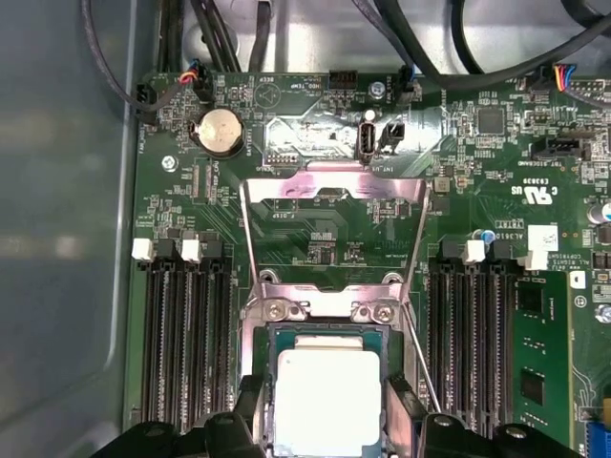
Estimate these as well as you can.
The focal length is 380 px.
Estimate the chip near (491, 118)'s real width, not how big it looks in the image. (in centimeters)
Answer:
Approx. 1.2 centimeters
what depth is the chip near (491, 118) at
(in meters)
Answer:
Approx. 0.171 meters
